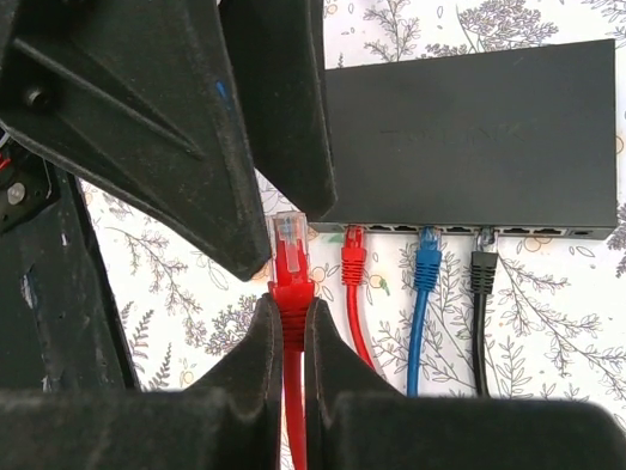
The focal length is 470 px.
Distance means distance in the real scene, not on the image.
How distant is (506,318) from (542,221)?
55 mm

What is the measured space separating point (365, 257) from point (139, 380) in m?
0.180

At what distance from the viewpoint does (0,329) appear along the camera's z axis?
1.241 feet

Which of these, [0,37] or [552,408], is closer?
[552,408]

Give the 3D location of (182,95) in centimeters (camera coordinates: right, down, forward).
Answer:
(-3.1, -3.4, 11.3)

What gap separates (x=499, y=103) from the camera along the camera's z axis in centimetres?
25.4

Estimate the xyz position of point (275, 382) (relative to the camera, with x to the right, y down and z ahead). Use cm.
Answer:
(-0.7, 2.7, 8.4)

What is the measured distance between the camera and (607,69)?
0.785ft

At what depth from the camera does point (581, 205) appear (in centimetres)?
22.8

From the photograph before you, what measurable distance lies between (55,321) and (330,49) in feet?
0.959

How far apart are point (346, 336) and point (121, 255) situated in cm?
18.6

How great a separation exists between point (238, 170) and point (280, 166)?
0.183 feet

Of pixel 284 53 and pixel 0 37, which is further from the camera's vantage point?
pixel 284 53

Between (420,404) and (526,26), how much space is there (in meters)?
0.311

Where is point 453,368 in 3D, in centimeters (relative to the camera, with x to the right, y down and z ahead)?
(7.6, 7.2, 25.3)

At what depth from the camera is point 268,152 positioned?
17.2 centimetres

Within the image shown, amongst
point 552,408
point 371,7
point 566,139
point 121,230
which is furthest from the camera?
point 121,230

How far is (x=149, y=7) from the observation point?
0.353ft

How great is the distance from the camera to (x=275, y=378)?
0.282 ft

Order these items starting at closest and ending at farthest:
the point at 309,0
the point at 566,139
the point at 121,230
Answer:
the point at 309,0, the point at 566,139, the point at 121,230

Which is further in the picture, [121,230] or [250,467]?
[121,230]

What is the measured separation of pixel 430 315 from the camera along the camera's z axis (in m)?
0.264

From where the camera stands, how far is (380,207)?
0.263 m
